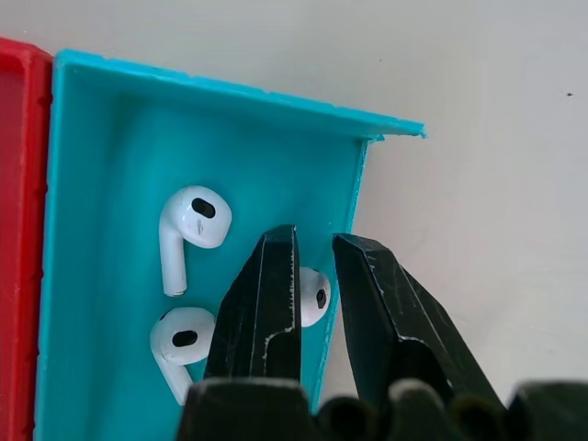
depth to the tiny white earbud at [315, 297] (centimeters): 10.0
spatial distance the tiny white earbud at [315, 297] to the surface at [163, 178] (centimeters): 5.2
depth reading for the surface at [362, 114] (centimeters): 6.7
est. distance the surface at [392, 44] to the surface at [177, 231] (centimeters): 8.0
sensor-to-surface at [359, 27] distance (centimeters): 10.2
more distant of the surface at [177, 231] / the surface at [243, 313]: surface at [177, 231]
range to the surface at [392, 44] (centimeters): 10.5
